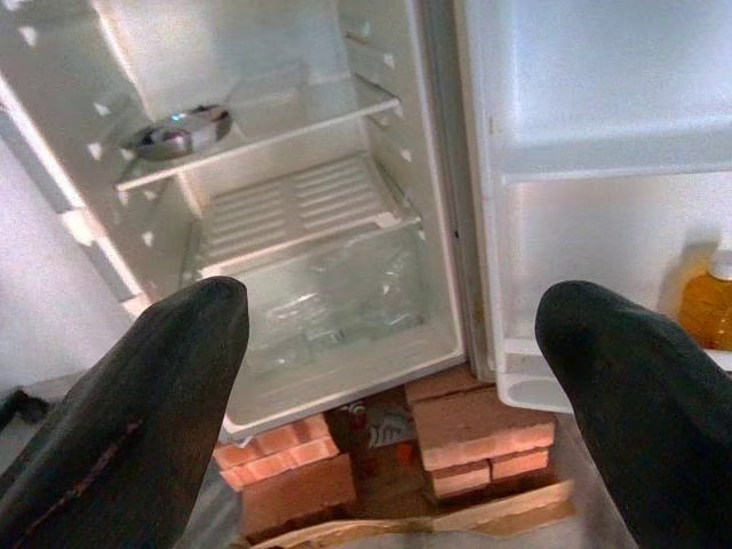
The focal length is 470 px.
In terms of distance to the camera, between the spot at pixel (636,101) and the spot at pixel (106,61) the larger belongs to the spot at pixel (106,61).
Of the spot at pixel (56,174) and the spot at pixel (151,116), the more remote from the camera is the spot at pixel (151,116).
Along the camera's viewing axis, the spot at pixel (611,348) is 7.6 centimeters out.
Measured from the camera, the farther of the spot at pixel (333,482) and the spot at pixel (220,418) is the spot at pixel (333,482).
